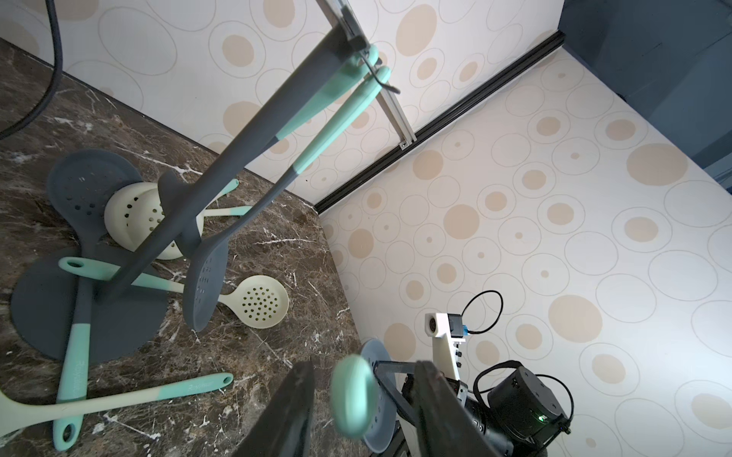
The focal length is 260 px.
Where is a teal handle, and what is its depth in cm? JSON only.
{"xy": [367, 91], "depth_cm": 18.0}
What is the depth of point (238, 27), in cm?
48.4
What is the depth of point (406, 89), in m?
0.74
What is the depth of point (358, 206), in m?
0.98
